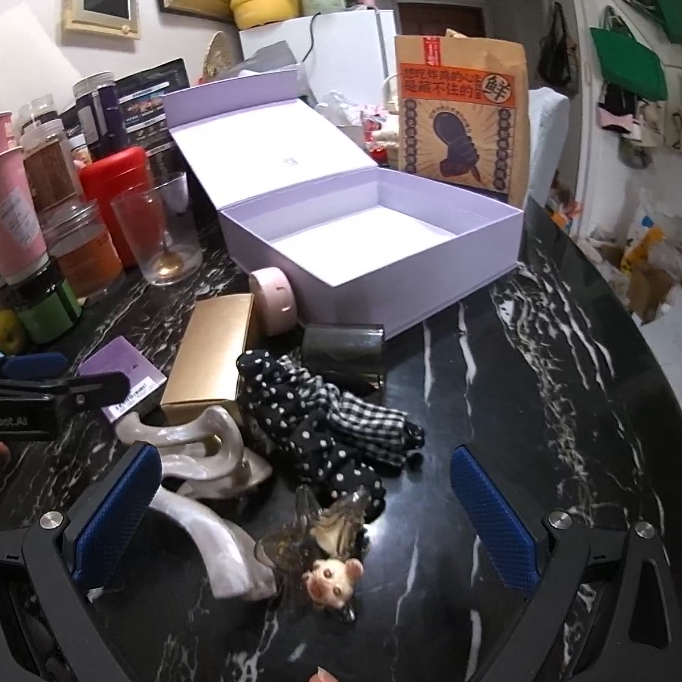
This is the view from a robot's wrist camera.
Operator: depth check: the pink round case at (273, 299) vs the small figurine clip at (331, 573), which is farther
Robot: the pink round case
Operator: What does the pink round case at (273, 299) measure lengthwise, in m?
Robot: 0.048m
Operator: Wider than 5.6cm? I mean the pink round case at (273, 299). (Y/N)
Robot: N
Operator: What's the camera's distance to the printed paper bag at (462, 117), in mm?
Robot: 306mm
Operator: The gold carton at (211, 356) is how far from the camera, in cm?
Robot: 19.8cm
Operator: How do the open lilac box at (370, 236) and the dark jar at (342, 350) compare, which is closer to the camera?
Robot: the dark jar
